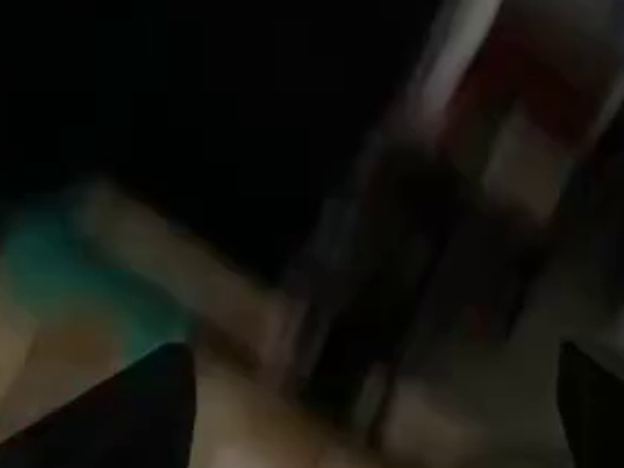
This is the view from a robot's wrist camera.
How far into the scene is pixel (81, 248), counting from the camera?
It's 751 millimeters away.
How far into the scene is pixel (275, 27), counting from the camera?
It's 1178 millimeters away.
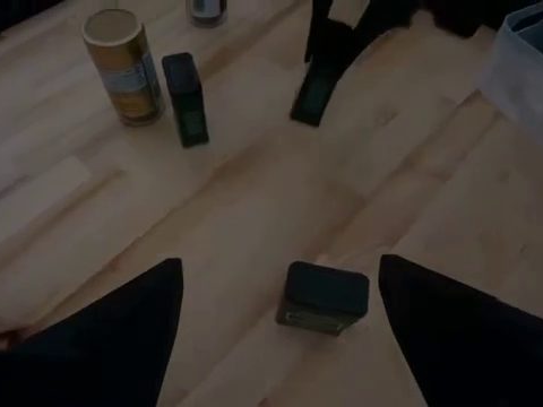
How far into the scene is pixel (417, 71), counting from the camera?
It's 491 millimeters away.
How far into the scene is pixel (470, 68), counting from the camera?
It's 499 millimeters away.
